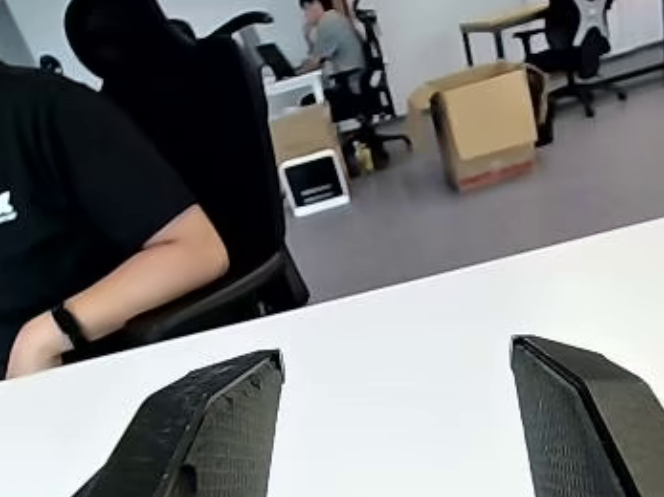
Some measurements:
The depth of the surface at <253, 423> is 8cm.
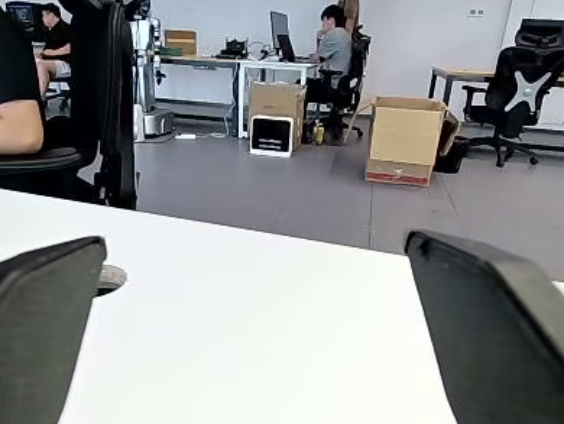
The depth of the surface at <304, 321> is 30cm.
